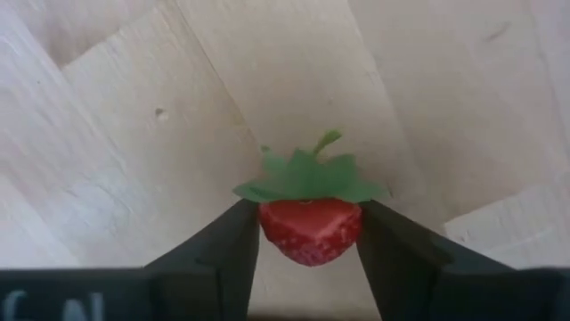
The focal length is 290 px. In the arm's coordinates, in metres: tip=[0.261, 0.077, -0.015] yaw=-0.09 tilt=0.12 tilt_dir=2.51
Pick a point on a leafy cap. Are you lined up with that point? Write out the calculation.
Leafy cap: at (307, 174)
Where the gripper would land: (312, 207)
Gap right in the picture ≈ -0.001 m
Gap up in the picture ≈ 0.015 m
Picture right, in the arm's axes = (cos(yaw), sin(yaw)) = (cos(-0.09), sin(-0.09)) = (0.996, -0.090)
Picture up, in the arm's axes = (-sin(yaw), cos(yaw)) = (0.090, 0.996)
Move = gap right * picture right + gap up * picture up = -0.001 * (0.996, -0.090) + 0.015 * (0.090, 0.996) = (0.000, 0.015) m
New position = tip + move = (0.261, 0.077) + (0.000, 0.015) = (0.261, 0.092) m
Length of the move = sqrt(0.000^2 + 0.015^2) = 0.015 m
Lined up (within 0.02 m)? 0.015 < 0.02, so yes
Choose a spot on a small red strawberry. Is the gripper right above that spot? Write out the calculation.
Small red strawberry: at (311, 231)
Where the gripper would land: (312, 207)
Gap right in the picture ≈ 0.000 m
Gap up in the picture ≈ 0.006 m (measured parallel to the ground, though from here the point appears below the landing spot)
Picture right, in the arm's axes = (cos(yaw), sin(yaw)) = (cos(-0.09), sin(-0.09)) = (0.996, -0.090)
Picture up, in the arm's axes = (-sin(yaw), cos(yaw)) = (0.090, 0.996)
Move = gap right * picture right + gap up * picture up = 0.000 * (0.996, -0.090) + 0.006 * (0.090, 0.996) = (0.001, 0.006) m
New position = tip + move = (0.261, 0.077) + (0.001, 0.006) = (0.262, 0.083) m
Length of the move = sqrt(0.001^2 + 0.006^2) = 0.006 m
Lined up (within 0.02 m)? 0.006 < 0.02, so yes
